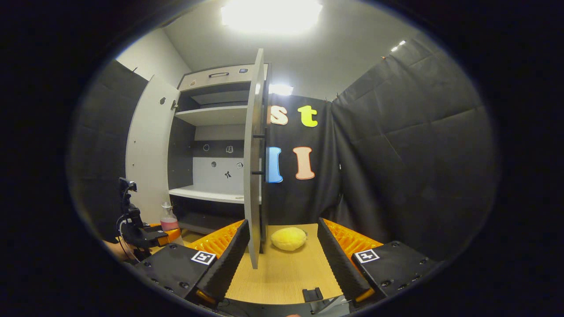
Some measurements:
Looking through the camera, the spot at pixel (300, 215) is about 113.2 centimetres away.
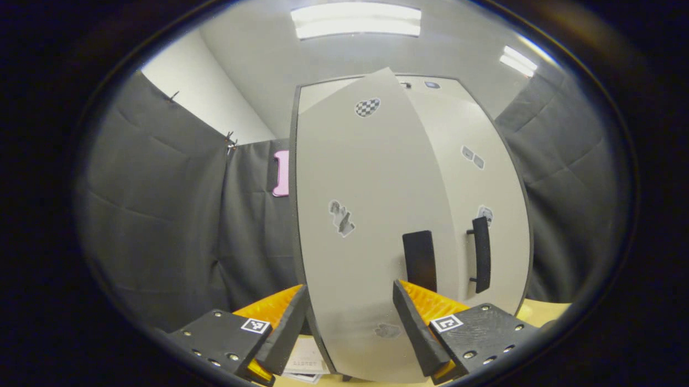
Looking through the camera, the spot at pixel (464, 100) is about 37.6 centimetres away.
